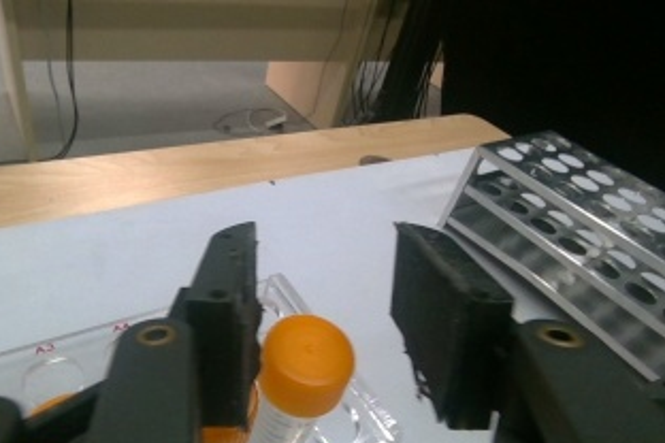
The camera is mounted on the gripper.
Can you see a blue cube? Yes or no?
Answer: no
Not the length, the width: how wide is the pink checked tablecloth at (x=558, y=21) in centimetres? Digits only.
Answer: no pink checked tablecloth in view
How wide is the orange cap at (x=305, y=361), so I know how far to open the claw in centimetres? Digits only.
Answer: 1.9
